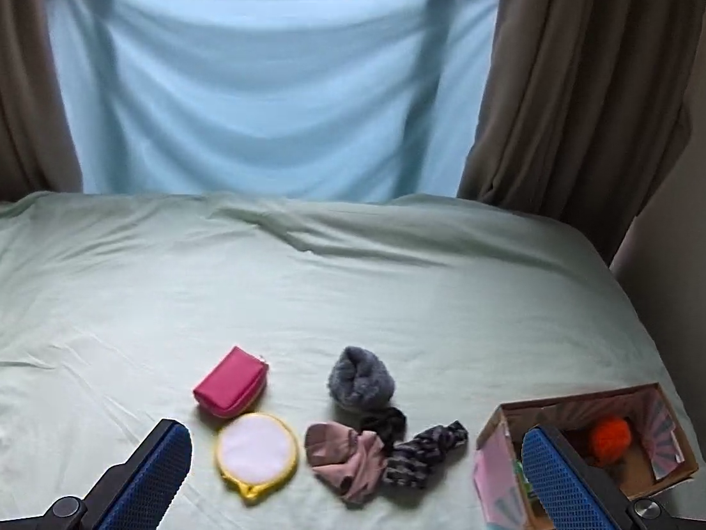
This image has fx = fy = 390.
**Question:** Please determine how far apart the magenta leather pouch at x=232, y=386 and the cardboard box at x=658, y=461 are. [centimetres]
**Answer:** 65.6

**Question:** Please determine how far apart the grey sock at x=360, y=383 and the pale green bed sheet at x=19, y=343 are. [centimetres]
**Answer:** 61.8

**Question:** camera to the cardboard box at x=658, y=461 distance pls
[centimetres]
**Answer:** 44.9

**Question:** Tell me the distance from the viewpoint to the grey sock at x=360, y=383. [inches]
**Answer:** 19.6

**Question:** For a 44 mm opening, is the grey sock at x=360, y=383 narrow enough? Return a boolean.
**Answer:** False

